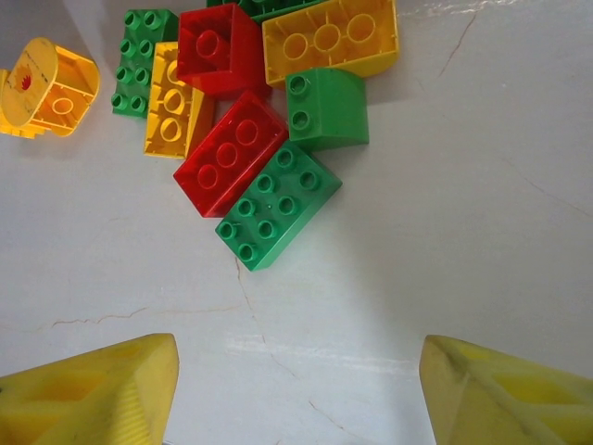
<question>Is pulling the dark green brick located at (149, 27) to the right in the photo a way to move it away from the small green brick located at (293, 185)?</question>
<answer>No</answer>
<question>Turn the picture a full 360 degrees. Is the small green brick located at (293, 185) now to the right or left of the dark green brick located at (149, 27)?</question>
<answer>Right</answer>
